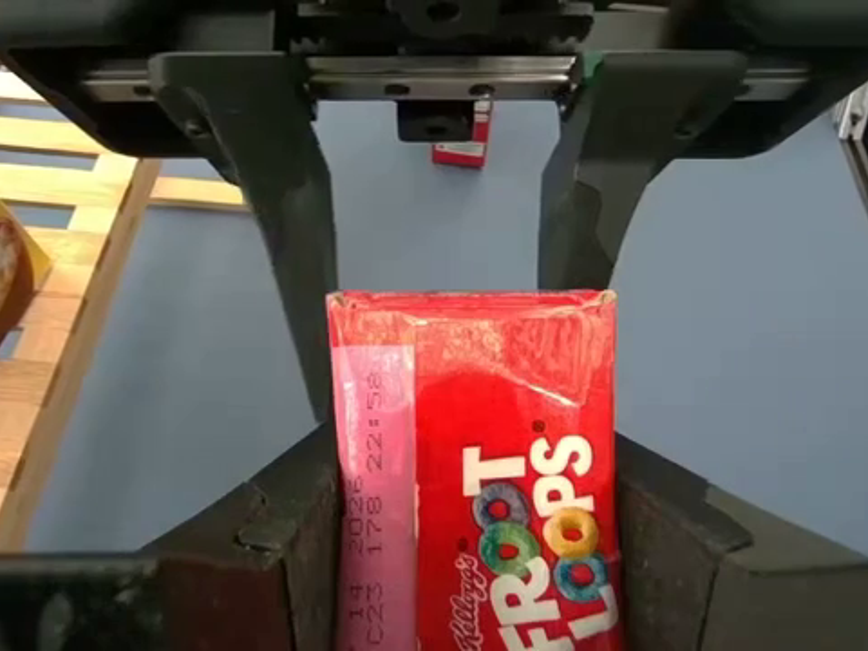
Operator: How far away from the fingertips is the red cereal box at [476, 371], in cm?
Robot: 4.1
